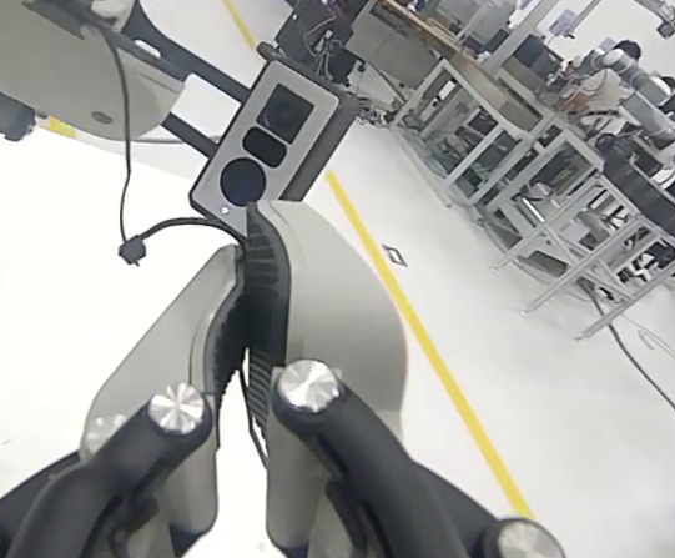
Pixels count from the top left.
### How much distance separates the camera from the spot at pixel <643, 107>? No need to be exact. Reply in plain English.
4.3 metres from the camera.

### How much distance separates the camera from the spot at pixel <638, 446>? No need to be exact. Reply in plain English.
3.4 metres from the camera.

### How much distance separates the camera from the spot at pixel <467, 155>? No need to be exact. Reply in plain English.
4.8 metres from the camera.

